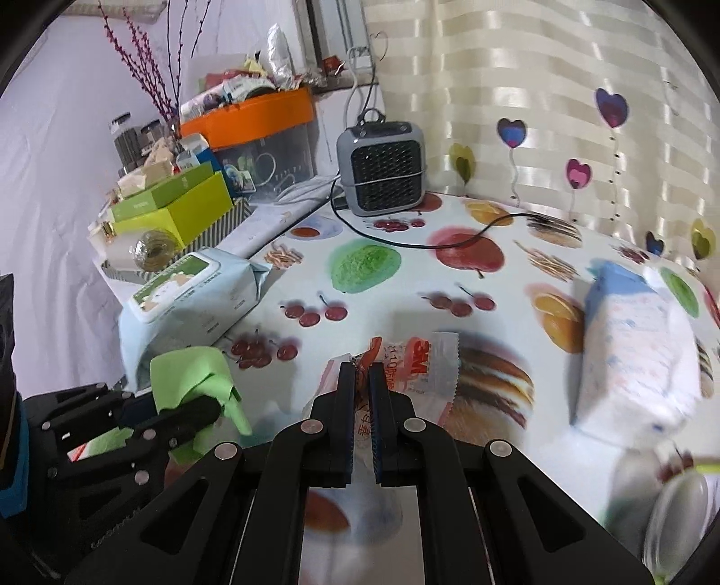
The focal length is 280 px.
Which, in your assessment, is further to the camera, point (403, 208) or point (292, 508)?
point (403, 208)

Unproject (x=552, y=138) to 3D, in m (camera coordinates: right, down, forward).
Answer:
(0.281, -0.236, 0.272)

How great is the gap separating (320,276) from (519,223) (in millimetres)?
283

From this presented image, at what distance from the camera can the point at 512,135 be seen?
0.980 ft

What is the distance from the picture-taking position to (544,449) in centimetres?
13.4

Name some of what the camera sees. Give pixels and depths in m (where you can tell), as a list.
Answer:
- grey heater (382, 168): 0.327 m
- blue-white tissue pack (639, 342)

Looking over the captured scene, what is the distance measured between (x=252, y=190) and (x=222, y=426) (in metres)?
0.455

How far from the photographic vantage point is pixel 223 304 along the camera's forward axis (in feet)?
0.768

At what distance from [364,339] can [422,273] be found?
0.101 m

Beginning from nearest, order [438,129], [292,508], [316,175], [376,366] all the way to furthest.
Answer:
1. [292,508]
2. [376,366]
3. [438,129]
4. [316,175]

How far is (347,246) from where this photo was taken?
1.104ft

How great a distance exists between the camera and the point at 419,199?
0.374m

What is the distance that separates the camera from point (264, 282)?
0.302m

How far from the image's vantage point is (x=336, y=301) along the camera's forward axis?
0.870 feet

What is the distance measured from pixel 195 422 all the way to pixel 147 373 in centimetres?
12.2

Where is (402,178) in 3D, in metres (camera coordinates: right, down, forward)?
(0.059, -0.165, 0.341)

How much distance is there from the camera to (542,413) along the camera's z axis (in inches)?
6.01

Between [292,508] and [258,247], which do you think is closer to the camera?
[292,508]
